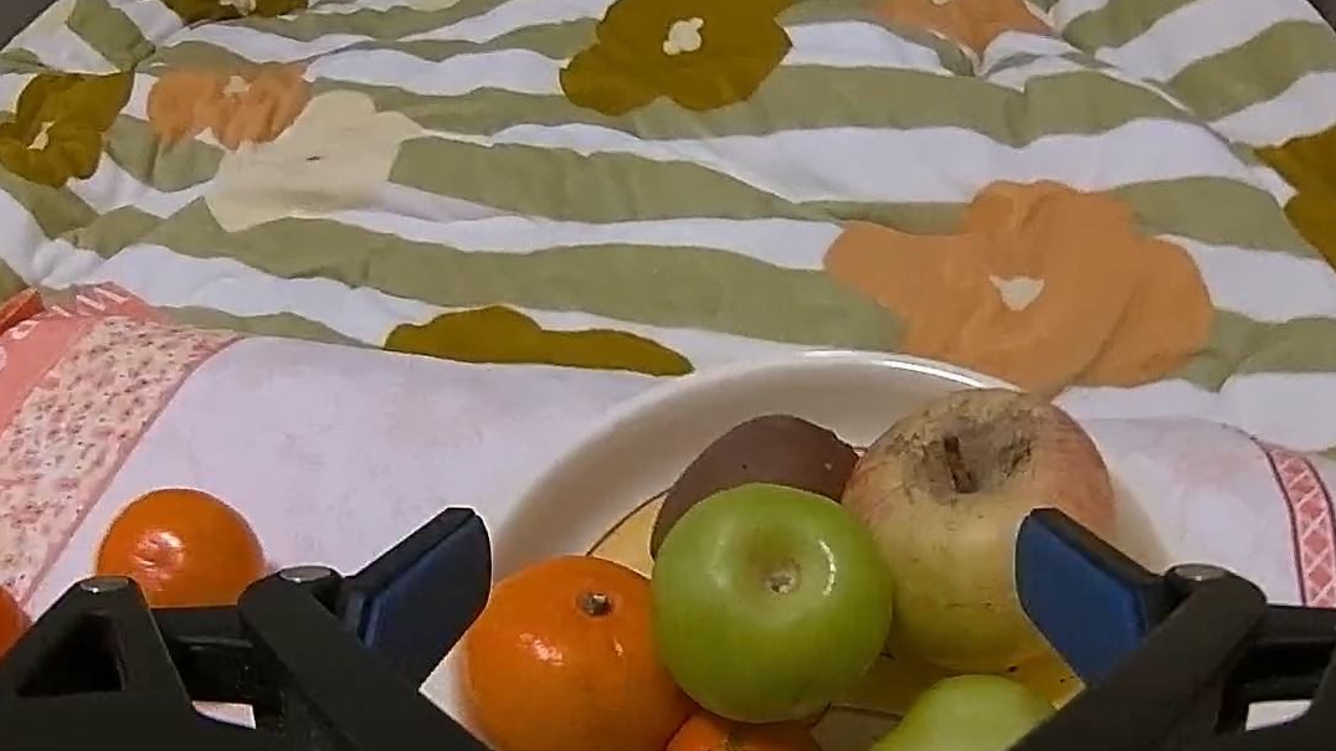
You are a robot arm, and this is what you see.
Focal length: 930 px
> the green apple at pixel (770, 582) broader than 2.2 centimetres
Yes
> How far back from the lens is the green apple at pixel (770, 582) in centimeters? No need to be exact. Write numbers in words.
Nineteen centimetres
